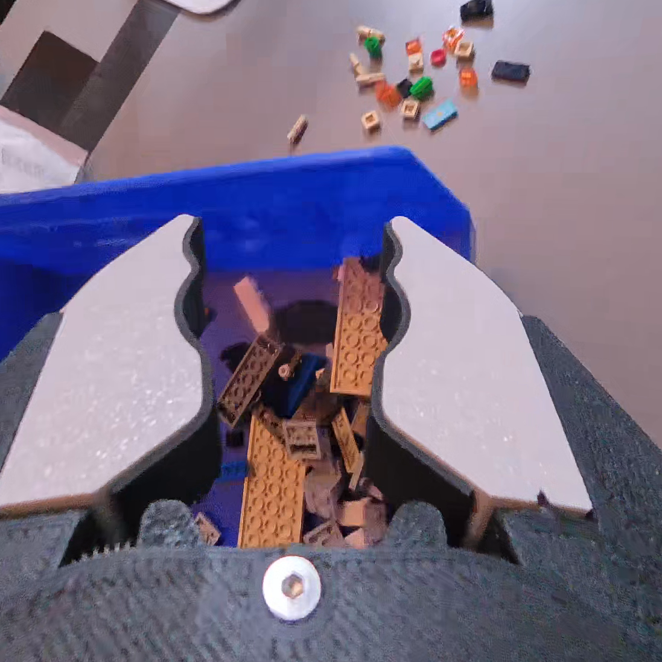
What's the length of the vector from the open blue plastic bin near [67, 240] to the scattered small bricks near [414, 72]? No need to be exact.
~21 cm
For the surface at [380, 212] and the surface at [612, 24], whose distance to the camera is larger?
The surface at [612, 24]
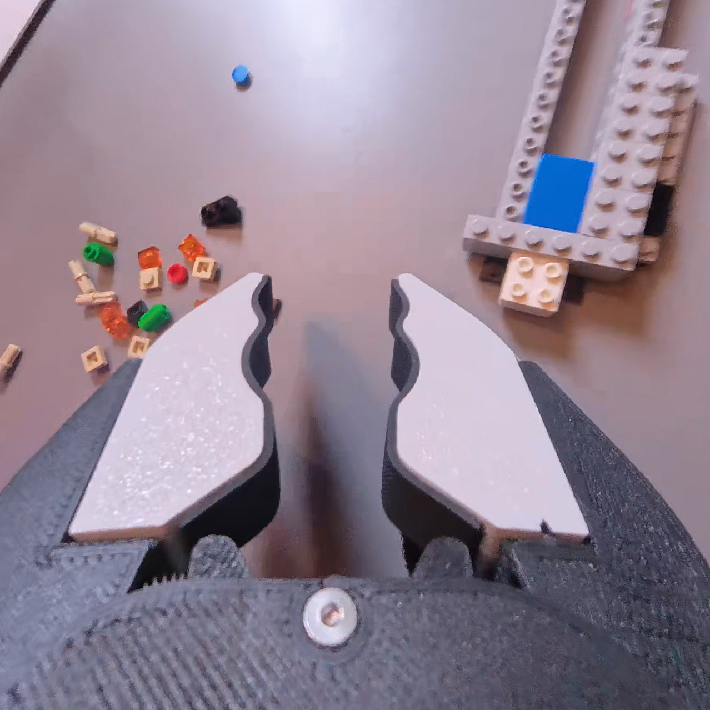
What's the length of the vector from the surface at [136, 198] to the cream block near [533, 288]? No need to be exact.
~16 cm
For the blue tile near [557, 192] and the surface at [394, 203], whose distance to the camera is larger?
The surface at [394, 203]
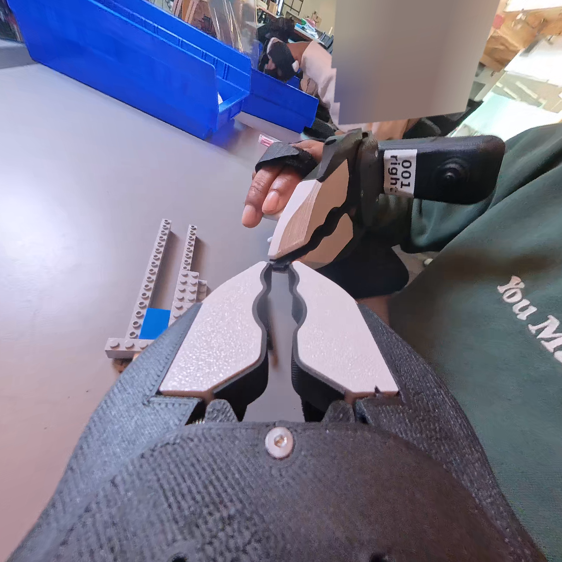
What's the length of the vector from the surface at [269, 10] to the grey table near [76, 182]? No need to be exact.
~594 cm
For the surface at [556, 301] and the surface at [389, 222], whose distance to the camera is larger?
The surface at [389, 222]
